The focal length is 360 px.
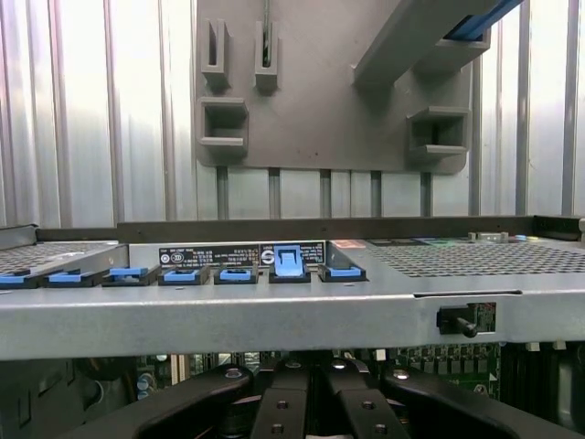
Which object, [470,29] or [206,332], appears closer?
[206,332]

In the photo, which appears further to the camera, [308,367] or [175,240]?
[175,240]

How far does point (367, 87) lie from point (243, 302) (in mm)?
216

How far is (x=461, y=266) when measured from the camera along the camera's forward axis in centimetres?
16.2

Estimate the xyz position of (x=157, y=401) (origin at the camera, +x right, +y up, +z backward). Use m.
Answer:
(-0.033, -0.043, -0.087)

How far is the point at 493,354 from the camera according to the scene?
0.895ft

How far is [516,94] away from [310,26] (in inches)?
6.79

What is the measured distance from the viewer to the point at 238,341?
11.0cm

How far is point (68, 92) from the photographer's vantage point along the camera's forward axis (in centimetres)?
26.2

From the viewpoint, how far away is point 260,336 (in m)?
0.111

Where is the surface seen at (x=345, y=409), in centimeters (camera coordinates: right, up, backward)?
(1.2, -4.3, -8.3)

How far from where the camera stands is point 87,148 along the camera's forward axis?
265mm

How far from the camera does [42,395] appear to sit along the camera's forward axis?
0.556 ft

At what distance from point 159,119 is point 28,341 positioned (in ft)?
0.646

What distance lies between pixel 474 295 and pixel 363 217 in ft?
0.551

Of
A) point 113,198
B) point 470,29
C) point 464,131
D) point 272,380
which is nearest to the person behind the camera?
point 272,380

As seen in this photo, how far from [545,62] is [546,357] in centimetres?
23.2

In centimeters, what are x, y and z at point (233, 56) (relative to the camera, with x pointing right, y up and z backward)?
(-4.2, 12.2, -26.2)

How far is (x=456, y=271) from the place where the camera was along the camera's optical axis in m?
0.152

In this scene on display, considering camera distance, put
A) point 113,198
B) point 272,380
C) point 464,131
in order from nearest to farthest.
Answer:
point 272,380 < point 464,131 < point 113,198

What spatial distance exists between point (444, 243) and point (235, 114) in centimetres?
16.7

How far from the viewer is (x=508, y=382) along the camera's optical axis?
0.274m

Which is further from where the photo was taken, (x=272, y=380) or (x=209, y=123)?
(x=209, y=123)
